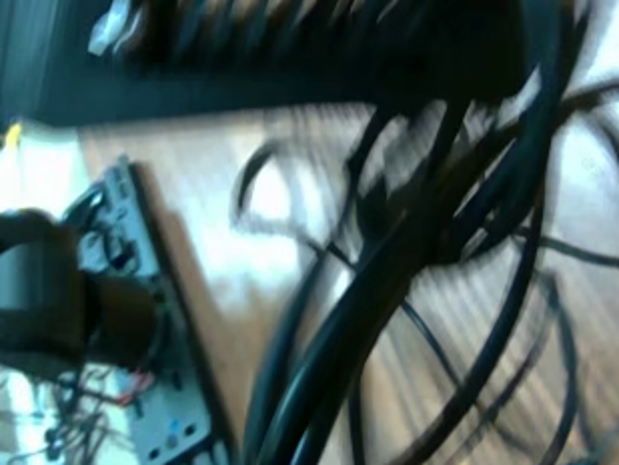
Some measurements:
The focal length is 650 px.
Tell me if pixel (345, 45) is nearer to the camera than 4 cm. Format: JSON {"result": false}
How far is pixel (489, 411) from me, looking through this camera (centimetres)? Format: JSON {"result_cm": 33.5}
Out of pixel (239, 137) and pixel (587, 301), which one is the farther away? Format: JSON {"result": "pixel (239, 137)"}
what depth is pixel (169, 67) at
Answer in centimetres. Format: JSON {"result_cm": 9.1}
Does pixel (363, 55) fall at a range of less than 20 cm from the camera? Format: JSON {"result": true}
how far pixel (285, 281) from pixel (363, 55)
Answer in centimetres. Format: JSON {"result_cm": 33.3}
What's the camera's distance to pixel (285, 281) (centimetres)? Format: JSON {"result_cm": 42.7}
